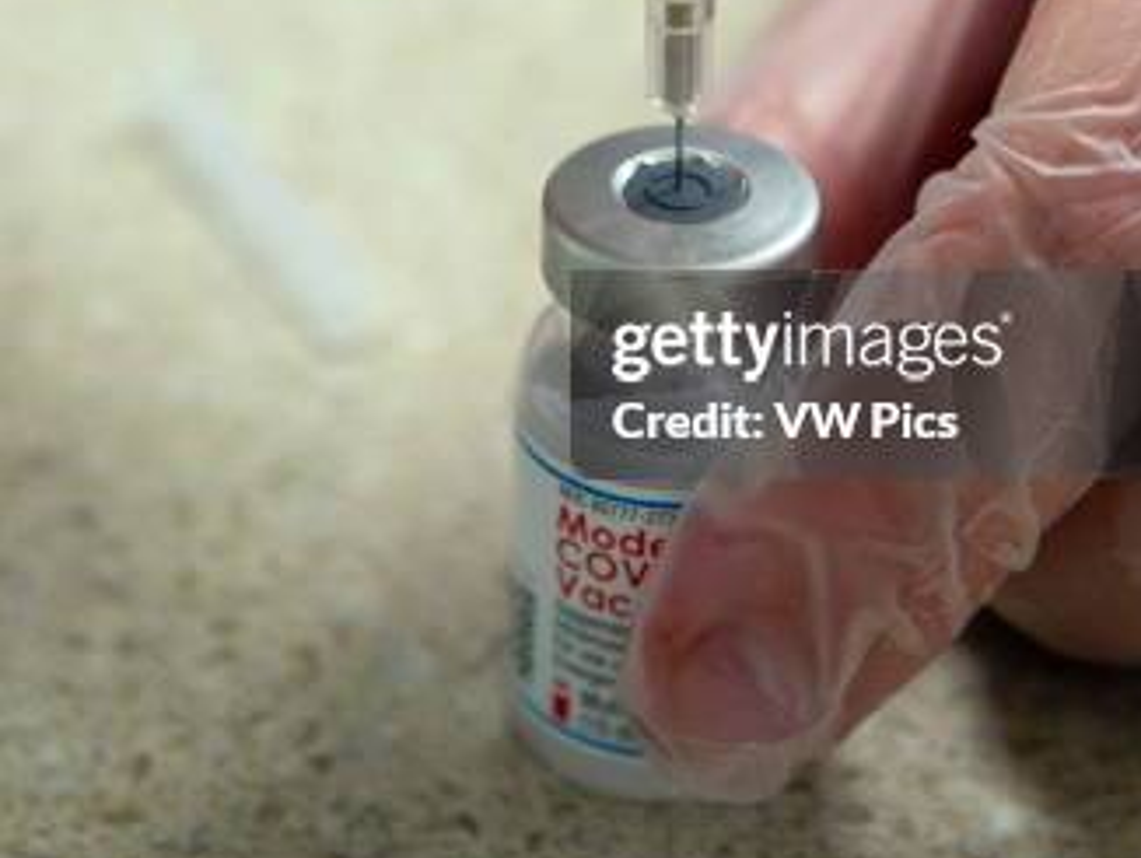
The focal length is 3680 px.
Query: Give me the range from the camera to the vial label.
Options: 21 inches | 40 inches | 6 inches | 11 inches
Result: 11 inches
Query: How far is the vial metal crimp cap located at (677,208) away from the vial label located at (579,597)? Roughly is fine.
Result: 1 inch
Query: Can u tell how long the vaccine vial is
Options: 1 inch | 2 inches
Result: 2 inches
